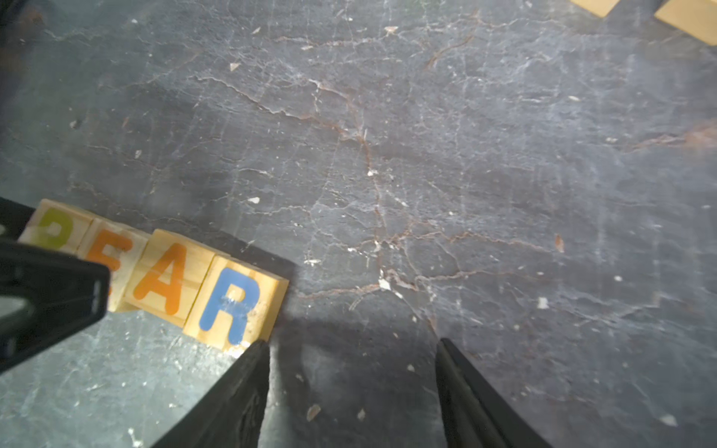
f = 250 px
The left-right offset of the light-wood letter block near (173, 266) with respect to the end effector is 3 inches to the left.
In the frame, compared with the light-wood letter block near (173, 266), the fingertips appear lower.
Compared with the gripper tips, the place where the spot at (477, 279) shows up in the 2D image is higher.
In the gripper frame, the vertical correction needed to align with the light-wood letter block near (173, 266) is 1 inch up.
